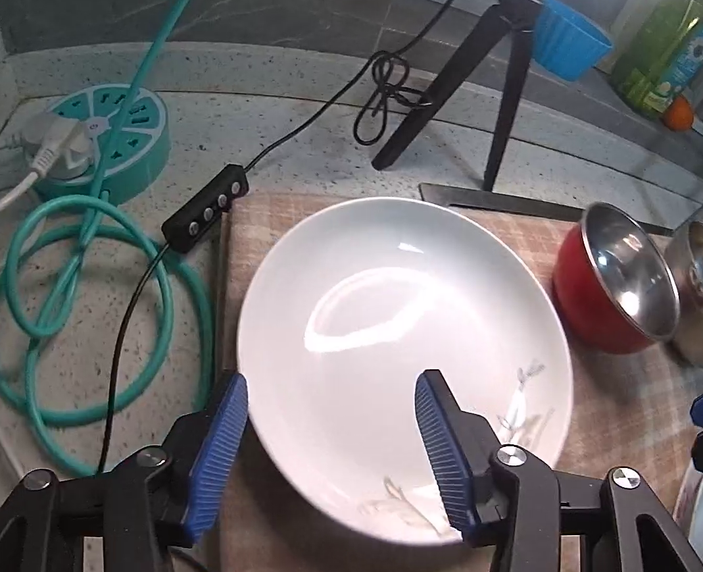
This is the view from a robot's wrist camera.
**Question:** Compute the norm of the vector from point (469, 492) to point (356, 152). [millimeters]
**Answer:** ~303 millimeters

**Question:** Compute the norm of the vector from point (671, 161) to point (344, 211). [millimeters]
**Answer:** ~612 millimeters

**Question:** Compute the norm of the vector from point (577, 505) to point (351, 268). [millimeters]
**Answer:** ~169 millimeters

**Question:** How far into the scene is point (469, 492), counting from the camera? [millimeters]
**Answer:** ~71 millimeters

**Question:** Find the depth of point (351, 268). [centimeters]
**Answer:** ~21.8 centimeters

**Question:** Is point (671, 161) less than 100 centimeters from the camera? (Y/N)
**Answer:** Y

